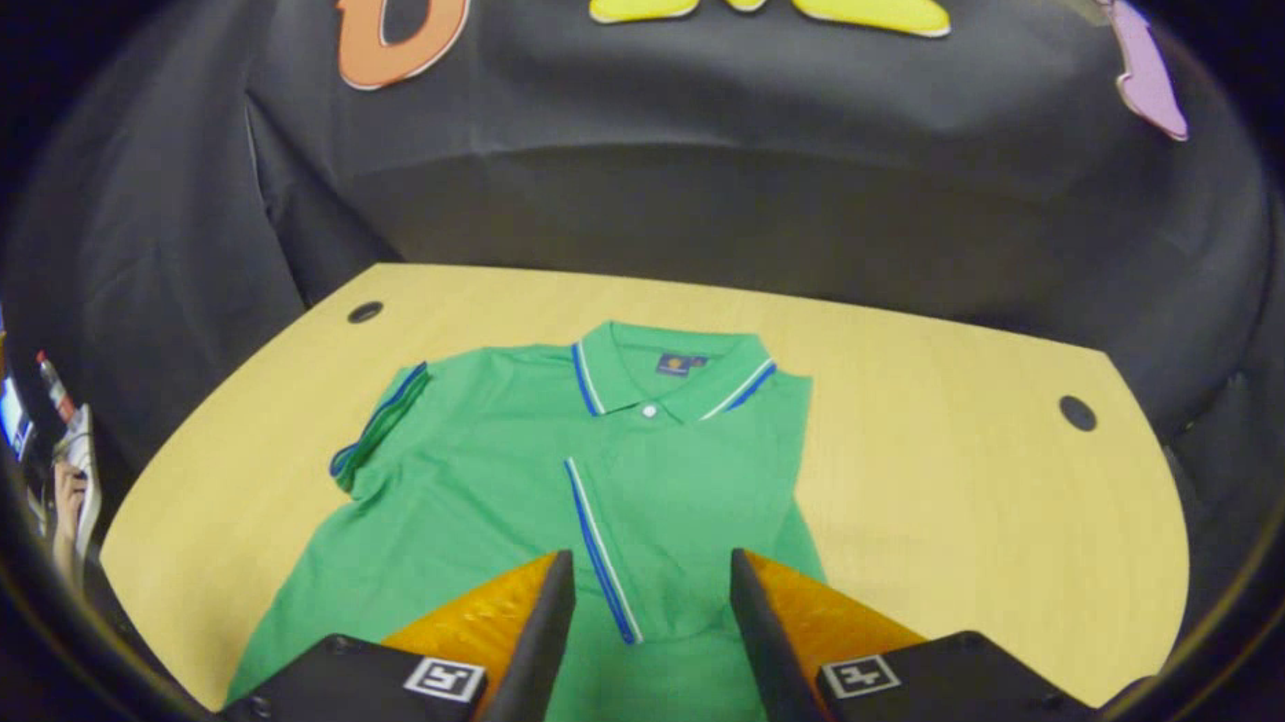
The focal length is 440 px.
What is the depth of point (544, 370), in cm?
39.6
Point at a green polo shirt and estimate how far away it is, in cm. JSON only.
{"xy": [611, 444], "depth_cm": 31.7}
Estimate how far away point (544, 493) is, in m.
0.29
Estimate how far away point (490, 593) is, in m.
0.11
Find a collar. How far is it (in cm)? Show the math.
Pixel: (739, 366)
Edge pixels: (574, 365), (760, 382)
Size in pixels = √((760 - 574)² + (382 - 365)²) = 187 px
Actual size ≈ 16.4 cm
Depth = focal length × actual size / size in pixels = 440 × 16.4 / 187 = 38.6 cm
